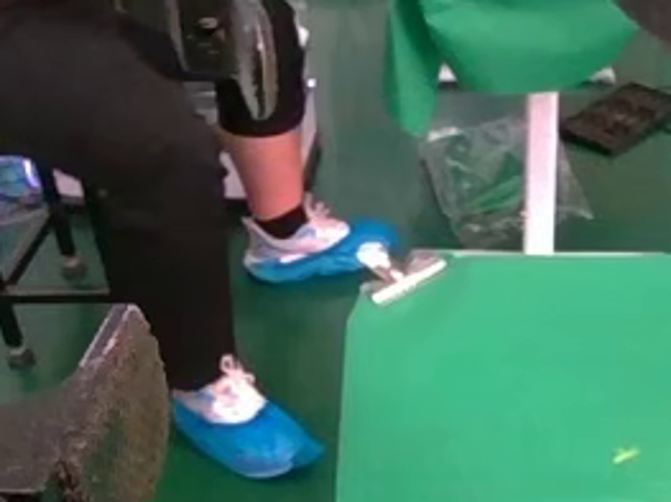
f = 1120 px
[INFO] the seated person at (75, 77) depth (millimeters): 1176
[INFO] point (123, 108) z-depth (millimeters): 1190
[INFO] farthest of point (542, 284) and point (639, 416): point (542, 284)
[INFO] point (631, 329) distance from lens (millimeters): 859
